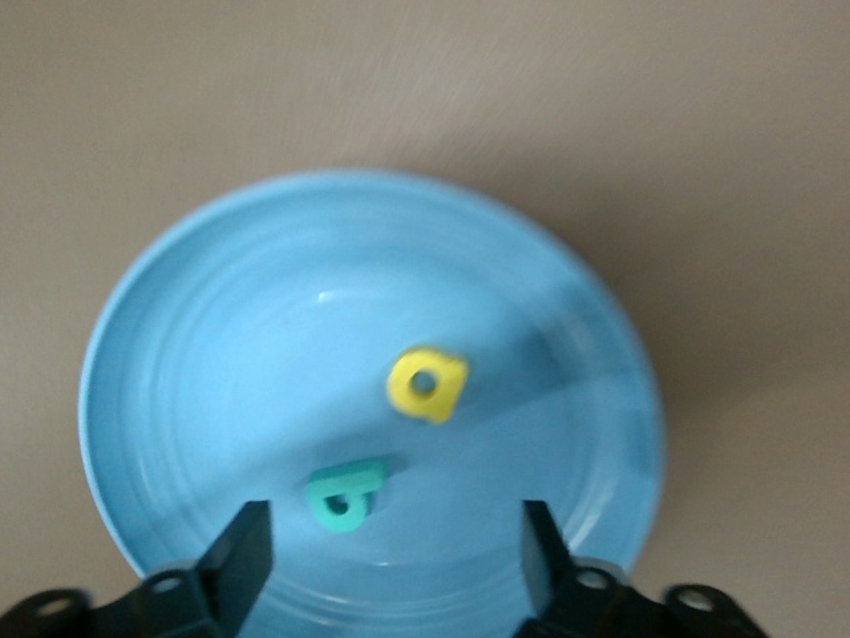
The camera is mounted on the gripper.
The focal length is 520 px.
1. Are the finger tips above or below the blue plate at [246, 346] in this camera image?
below
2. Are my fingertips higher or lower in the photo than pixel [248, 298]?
lower
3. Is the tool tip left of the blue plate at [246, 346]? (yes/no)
no
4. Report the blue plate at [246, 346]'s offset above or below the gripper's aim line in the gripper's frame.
up by 5.3cm
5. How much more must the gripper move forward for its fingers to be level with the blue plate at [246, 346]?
2.4cm
